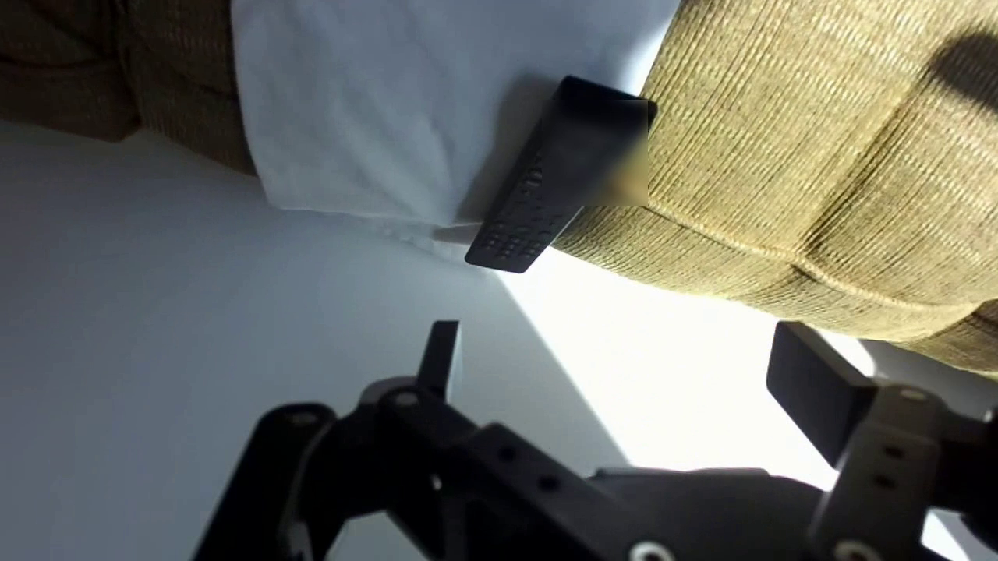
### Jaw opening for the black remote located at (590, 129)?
approx. 1.8 inches

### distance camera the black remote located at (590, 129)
approx. 10.2 inches

